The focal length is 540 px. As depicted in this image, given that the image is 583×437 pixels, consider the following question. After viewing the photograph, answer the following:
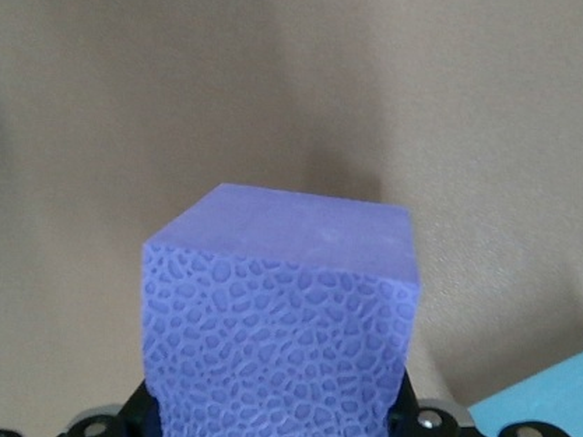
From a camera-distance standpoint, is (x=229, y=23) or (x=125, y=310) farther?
(x=125, y=310)

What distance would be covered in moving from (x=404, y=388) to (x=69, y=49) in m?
0.162

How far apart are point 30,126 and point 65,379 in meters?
0.101

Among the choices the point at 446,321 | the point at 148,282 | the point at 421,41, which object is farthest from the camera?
the point at 446,321

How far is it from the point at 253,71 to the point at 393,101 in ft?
0.167

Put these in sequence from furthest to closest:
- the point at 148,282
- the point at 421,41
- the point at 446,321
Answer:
the point at 446,321 > the point at 421,41 > the point at 148,282

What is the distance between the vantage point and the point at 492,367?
0.206 m

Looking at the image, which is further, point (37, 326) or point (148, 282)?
point (37, 326)

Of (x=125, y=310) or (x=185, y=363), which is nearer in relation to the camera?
(x=185, y=363)

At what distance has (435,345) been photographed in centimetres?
20.7

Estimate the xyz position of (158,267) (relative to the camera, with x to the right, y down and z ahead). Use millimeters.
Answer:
(-28, 10, 118)

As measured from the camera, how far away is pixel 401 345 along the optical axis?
0.373 feet

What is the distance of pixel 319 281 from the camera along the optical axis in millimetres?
113

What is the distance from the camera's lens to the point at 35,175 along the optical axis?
20.7 cm

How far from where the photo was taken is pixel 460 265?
0.199 m

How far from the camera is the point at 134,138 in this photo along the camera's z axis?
0.658 feet

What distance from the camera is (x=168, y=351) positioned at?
123 mm

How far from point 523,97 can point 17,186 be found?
0.623 ft

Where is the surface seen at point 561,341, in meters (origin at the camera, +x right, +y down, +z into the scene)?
(0.101, 0.046, 0.202)

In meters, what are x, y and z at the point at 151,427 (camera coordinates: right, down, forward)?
(-0.031, 0.047, 0.127)

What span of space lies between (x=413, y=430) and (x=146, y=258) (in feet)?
0.217

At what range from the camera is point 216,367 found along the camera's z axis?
12.1 cm

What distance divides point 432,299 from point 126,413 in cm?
11.9
